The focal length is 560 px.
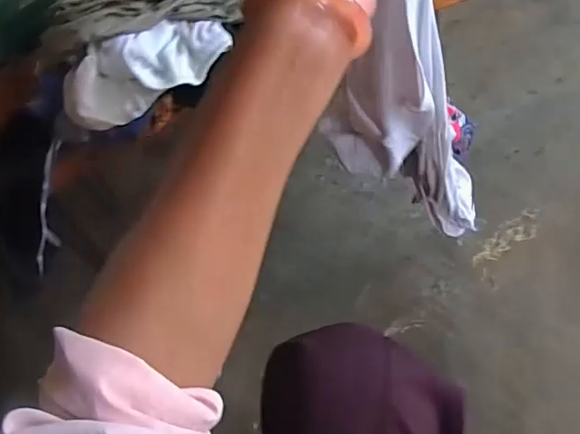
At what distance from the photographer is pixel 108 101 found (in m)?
0.747

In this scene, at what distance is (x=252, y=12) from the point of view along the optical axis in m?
0.254

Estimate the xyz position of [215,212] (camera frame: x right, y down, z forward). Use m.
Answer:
(-0.035, -0.002, 0.258)

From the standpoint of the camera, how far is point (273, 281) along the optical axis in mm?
1036

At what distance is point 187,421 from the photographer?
10.33 inches

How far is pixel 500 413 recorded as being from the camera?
77.6 cm

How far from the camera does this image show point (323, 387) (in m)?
0.384

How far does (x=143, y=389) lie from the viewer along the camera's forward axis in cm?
24.5

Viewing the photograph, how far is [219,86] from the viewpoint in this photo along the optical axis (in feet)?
0.853

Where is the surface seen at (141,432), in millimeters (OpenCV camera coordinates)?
(-72, 92, 230)

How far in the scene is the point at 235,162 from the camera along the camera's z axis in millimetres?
257

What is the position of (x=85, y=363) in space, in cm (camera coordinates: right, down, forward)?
(-9.8, 6.3, 23.8)
